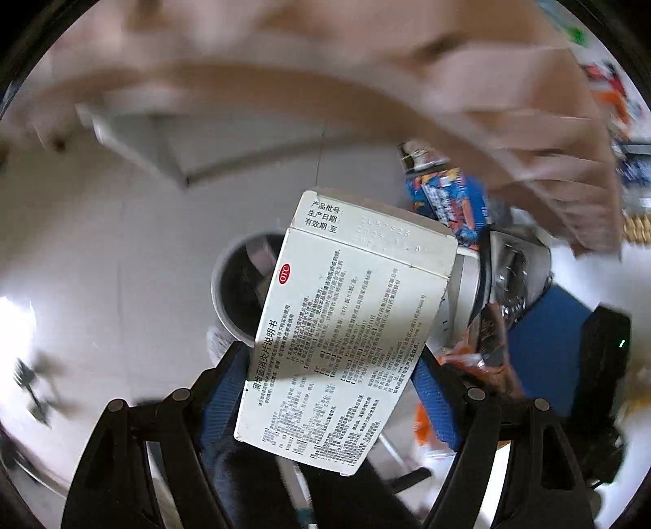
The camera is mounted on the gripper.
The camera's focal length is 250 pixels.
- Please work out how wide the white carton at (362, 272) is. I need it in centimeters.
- About 7 centimeters, judging by the image.
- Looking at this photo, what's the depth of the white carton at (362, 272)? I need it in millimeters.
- Looks like 104 millimeters.
